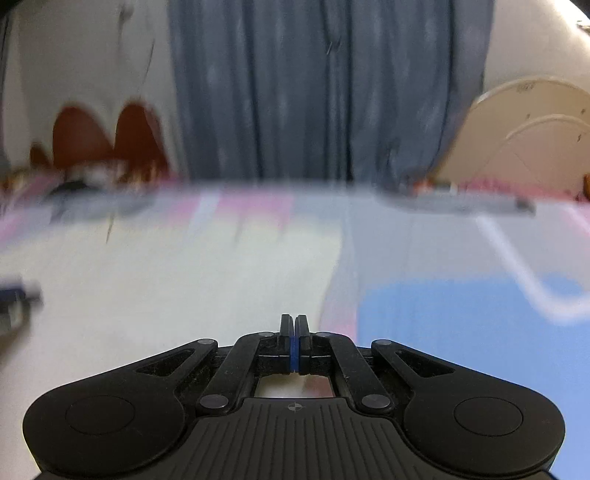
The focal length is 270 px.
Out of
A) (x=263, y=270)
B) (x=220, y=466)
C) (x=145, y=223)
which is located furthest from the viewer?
(x=145, y=223)

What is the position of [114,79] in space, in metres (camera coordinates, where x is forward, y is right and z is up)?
(0.977, -0.957, 0.939)

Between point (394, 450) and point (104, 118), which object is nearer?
point (394, 450)

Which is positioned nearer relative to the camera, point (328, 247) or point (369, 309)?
point (369, 309)

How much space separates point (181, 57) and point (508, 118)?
1479 millimetres

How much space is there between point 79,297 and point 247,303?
0.179 meters

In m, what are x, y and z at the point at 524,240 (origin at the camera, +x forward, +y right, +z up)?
(0.243, 0.271, 0.021)

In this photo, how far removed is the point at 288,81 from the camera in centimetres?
95.0

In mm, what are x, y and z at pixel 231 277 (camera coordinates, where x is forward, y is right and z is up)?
(228, -55, -16)

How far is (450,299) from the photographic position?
19.5cm

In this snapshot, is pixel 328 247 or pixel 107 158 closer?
pixel 328 247

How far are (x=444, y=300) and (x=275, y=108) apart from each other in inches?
41.98

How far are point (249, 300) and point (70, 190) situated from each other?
1.054 meters

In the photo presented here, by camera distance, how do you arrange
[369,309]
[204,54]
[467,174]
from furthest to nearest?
[467,174] → [204,54] → [369,309]

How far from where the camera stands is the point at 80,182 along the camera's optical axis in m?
0.792

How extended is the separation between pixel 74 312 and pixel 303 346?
0.237 m

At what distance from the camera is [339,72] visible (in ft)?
2.956

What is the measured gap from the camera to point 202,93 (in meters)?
0.956

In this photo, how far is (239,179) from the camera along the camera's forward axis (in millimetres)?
1199

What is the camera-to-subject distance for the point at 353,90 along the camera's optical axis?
0.915 m

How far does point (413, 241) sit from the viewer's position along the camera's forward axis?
0.832ft

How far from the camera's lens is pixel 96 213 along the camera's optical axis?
33.4 centimetres

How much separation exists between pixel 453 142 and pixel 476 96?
0.830 feet
